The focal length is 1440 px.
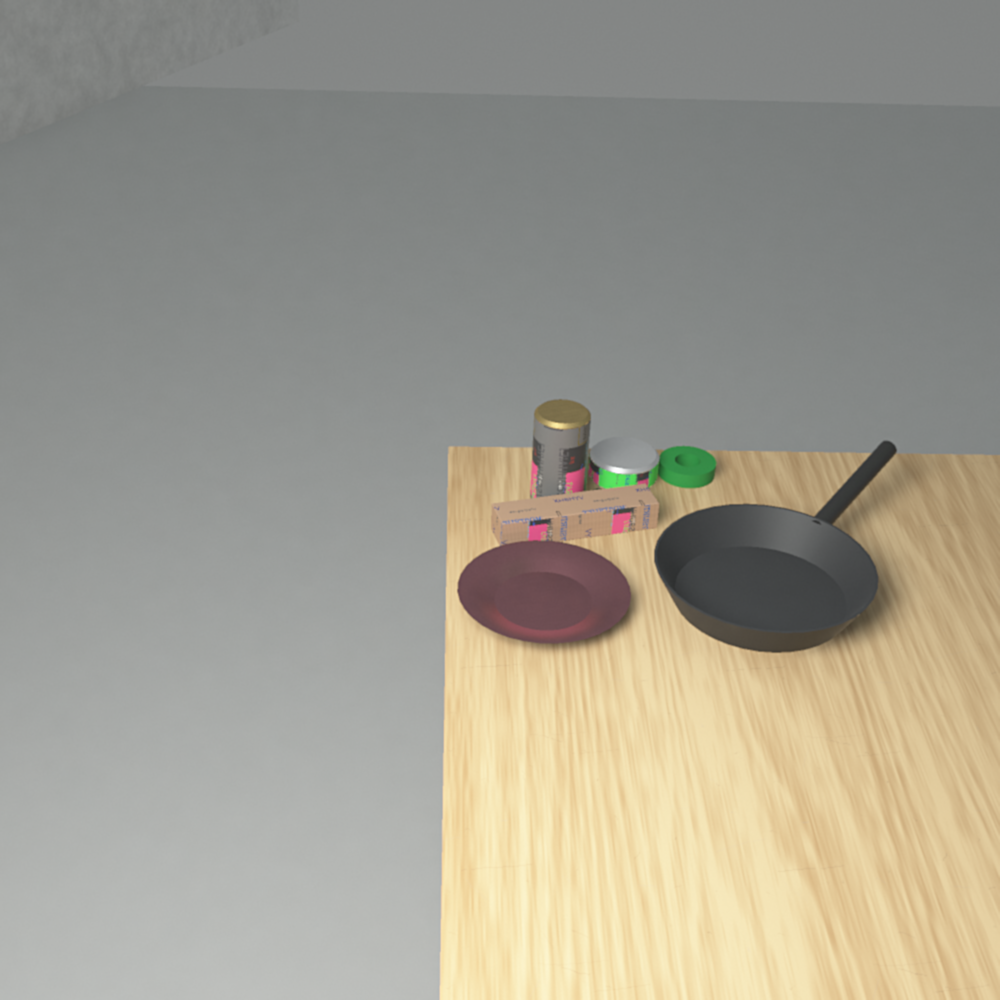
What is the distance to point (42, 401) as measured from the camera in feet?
11.851

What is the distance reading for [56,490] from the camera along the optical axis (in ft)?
10.730

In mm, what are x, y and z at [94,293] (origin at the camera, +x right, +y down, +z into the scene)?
(-1165, -593, 4151)

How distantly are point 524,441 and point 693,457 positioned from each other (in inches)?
68.29

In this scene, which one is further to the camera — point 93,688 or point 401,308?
point 401,308

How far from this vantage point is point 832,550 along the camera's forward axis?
1617 mm

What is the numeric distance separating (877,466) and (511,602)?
18.92 inches

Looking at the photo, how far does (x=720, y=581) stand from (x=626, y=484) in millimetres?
201

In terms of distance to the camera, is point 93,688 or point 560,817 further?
point 93,688

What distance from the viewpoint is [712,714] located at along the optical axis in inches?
55.72

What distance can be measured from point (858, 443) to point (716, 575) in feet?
6.799

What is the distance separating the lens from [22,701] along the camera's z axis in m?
2.665

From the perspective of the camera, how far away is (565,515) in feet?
5.384

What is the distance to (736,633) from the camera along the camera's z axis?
1.477 meters

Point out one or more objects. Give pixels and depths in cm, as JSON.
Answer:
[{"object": "can", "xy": [560, 448], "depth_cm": 165.7}, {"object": "plate", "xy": [544, 591], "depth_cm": 157.1}]

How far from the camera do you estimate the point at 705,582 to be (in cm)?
159.4

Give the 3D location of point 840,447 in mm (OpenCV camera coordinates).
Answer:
(835, -129, 3544)

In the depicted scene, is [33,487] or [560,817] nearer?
[560,817]
